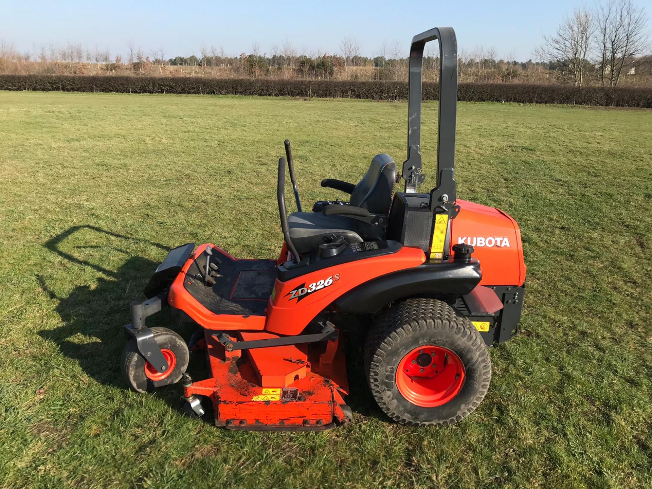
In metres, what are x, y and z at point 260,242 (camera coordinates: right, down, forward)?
(-0.83, -0.02, 6.15)

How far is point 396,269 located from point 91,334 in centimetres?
272

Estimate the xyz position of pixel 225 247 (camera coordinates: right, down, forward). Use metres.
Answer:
(-1.24, 0.03, 6.02)

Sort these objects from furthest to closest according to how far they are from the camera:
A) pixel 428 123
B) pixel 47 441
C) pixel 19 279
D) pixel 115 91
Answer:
pixel 115 91 → pixel 428 123 → pixel 19 279 → pixel 47 441

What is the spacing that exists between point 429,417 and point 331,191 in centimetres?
638

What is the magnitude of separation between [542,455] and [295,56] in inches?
1933

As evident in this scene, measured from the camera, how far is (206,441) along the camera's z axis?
2.91m

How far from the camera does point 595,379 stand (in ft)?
11.6

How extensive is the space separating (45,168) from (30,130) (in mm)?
5866

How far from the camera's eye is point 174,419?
3.06 m

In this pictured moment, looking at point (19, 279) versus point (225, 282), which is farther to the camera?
point (19, 279)

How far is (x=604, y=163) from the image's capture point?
11.2 metres

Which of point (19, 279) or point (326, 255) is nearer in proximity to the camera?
point (326, 255)

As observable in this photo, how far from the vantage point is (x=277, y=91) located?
3344 cm

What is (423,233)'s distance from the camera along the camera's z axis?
9.37 feet

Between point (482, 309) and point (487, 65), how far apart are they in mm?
47648

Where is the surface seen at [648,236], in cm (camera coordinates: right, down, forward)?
(429, -11, 648)

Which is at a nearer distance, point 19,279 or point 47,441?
point 47,441

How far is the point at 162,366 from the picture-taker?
3201 millimetres

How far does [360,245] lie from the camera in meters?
3.06

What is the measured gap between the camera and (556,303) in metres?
4.68

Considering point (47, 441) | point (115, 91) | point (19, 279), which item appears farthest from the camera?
point (115, 91)

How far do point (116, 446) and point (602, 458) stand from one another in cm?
283
